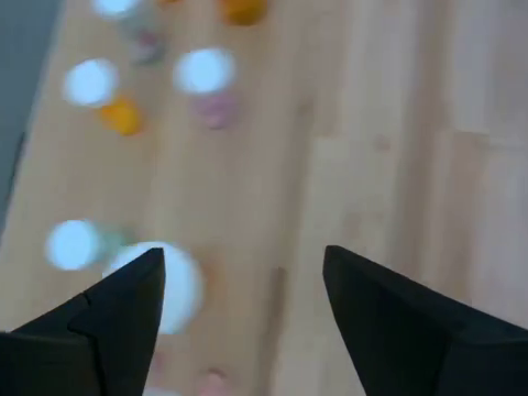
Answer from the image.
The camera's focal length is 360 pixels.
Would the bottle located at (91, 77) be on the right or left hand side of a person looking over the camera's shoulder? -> left
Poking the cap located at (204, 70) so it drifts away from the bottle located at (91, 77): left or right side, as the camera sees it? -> left
